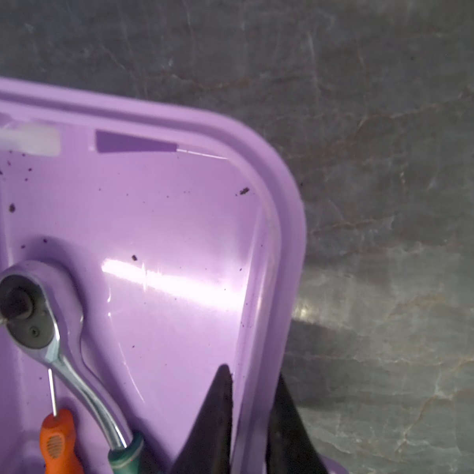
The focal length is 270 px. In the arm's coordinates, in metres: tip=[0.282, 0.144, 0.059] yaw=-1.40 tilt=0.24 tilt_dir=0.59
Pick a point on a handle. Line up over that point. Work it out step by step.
Handle: pixel (57, 430)
Spot straight below the gripper: (245, 383)
Error right in the image ≈ -0.119 m
Error up in the image ≈ -0.078 m
Image right, in the arm's axes = (cos(yaw), sin(yaw)) = (cos(-1.40), sin(-1.40)) = (0.170, -0.985)
Image up, in the arm's axes = (-sin(yaw), cos(yaw)) = (0.985, 0.170)
Move = error right × image right + error up × image up = -0.119 × (0.170, -0.985) + (-0.078) × (0.985, 0.170) = (-0.097, 0.104) m
Goal = tip + move = (0.282, 0.144) + (-0.097, 0.104) = (0.185, 0.248) m
Distance to move = √((-0.097)² + 0.104²) = 0.142 m
Lined up already (within 0.02 m)? 0.142 ≥ 0.02, so no
